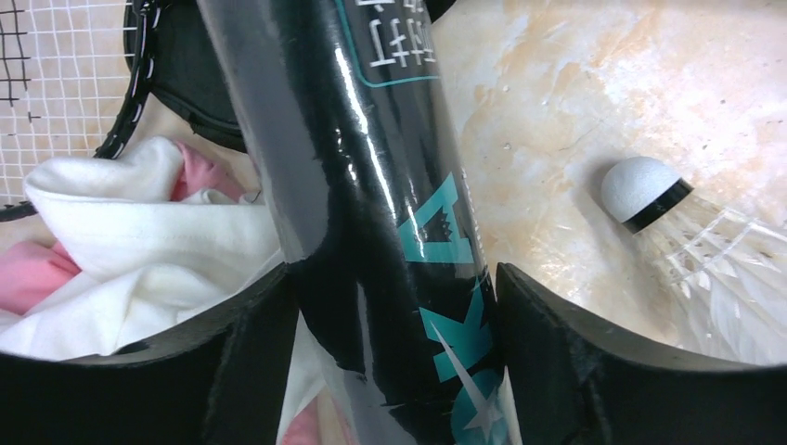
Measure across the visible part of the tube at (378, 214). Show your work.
Real size ≈ 5.2 cm
Edges: (281, 238), (467, 194)
Size in the image = √((467 − 281)² + (238 − 194)²) = 191 px
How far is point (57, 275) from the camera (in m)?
0.192
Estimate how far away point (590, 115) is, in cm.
16.6
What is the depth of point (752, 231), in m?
0.130
